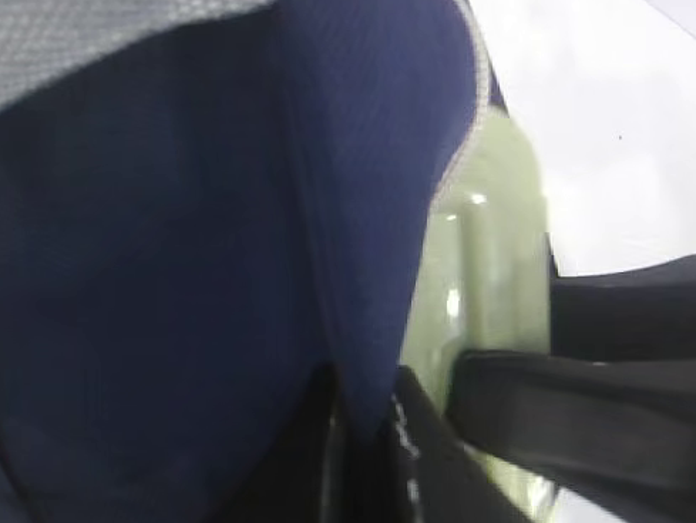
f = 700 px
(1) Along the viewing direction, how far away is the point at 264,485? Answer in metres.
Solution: 0.089 metres.
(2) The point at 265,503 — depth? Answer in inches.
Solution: 3.3 inches.
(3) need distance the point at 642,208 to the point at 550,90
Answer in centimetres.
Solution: 14.4 centimetres.
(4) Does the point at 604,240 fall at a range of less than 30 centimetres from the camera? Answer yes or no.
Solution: No.
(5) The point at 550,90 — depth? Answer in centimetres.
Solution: 53.2 centimetres.
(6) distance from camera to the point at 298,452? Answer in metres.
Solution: 0.096 metres.
